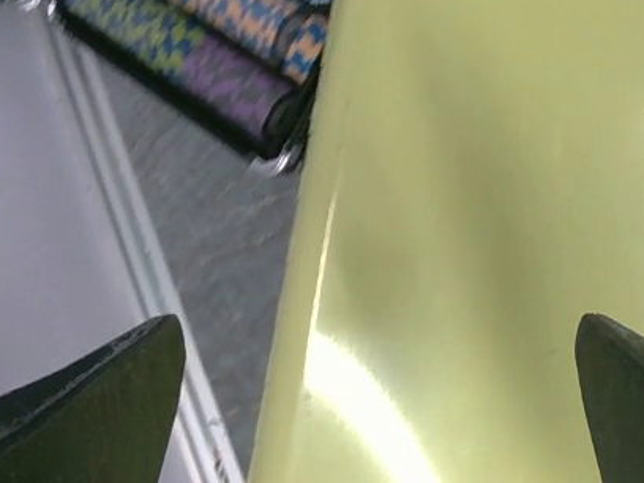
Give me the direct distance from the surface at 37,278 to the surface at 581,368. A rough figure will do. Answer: 42 centimeters
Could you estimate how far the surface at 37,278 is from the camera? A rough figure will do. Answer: 48 centimeters.
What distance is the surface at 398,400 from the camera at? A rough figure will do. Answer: Maybe 23 centimeters.
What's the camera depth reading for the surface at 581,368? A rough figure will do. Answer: Its depth is about 14 centimeters.
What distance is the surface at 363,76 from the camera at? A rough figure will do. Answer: Depth: 22 centimeters.
